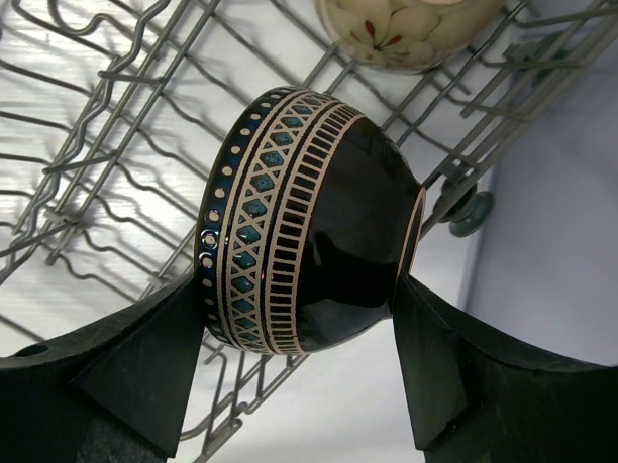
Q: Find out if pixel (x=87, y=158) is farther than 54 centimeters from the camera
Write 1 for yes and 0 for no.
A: 0
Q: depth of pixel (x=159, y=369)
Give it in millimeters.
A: 103 millimeters
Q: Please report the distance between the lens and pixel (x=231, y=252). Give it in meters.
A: 0.116 meters
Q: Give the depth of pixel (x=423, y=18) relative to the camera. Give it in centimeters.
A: 18.3 centimeters
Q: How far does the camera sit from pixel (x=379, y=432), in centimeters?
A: 38.3 centimeters
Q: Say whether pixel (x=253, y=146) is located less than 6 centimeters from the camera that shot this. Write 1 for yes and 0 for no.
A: 0
